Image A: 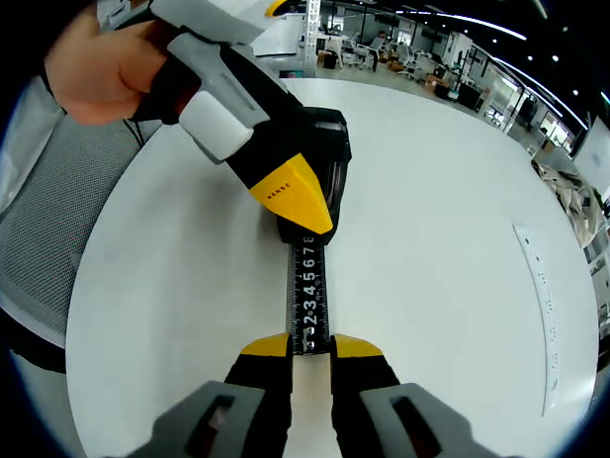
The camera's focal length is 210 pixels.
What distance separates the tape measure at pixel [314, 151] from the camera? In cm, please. 11.4 cm
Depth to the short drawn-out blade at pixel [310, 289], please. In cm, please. 12.3 cm
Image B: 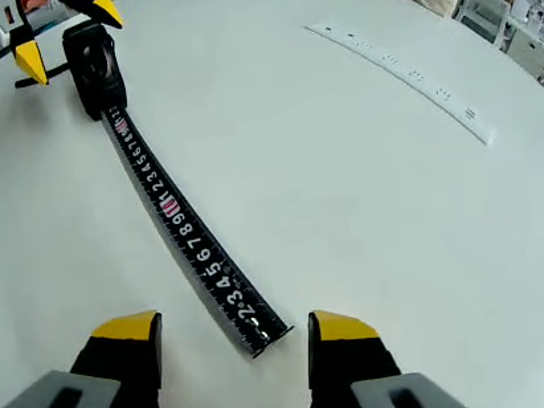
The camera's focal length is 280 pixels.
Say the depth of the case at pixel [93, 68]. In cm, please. 18.2 cm
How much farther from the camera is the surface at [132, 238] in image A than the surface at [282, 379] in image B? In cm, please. 2.9 cm
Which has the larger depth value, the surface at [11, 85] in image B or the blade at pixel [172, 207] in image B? the surface at [11, 85] in image B
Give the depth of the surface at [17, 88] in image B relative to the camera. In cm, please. 25.5 cm
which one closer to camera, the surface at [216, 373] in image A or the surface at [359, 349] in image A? the surface at [359, 349] in image A
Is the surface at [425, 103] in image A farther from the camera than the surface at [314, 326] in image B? yes
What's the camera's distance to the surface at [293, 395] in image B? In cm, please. 12.8 cm
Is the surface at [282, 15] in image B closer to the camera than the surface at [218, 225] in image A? no
